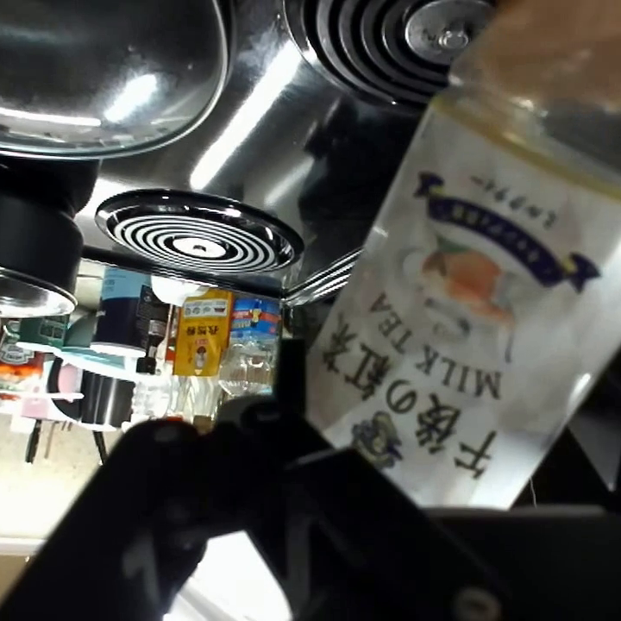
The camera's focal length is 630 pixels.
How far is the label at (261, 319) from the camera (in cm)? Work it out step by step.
Actual span ~ 7.4 cm
Endpoints: (231, 319), (279, 319)
Span in the image = 279 - 231 = 48 px
Depth = focal length * actual span / span in the image = 630 * 7.4 / 48 = 97.1 cm
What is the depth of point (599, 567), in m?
0.086
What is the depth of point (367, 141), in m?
0.471
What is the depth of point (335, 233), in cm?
66.4
